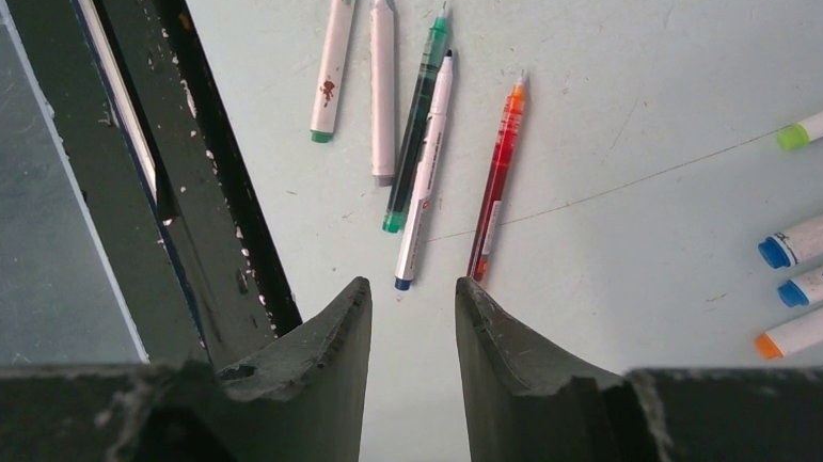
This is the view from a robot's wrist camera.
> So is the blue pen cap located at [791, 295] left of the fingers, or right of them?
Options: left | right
right
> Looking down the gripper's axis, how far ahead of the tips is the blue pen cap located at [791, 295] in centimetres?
2.7 cm.
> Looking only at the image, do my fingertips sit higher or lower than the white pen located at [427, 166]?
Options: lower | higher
lower
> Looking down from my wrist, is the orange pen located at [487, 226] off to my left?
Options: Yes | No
No
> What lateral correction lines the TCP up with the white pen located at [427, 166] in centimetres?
0.8 cm right.
